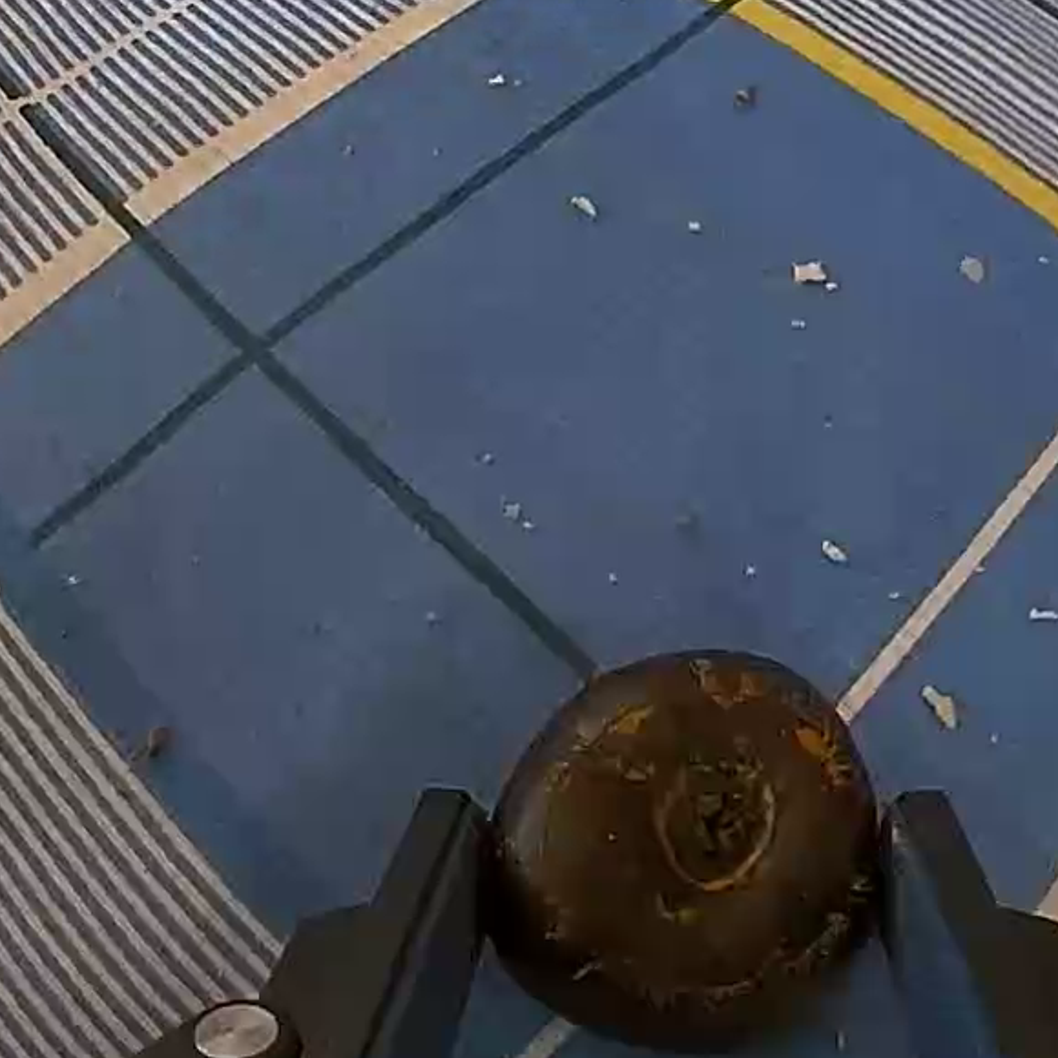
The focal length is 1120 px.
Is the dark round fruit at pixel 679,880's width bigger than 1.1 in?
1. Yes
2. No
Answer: 1.
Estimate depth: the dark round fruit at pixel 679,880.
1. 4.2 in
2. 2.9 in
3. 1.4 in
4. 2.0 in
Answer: 1.
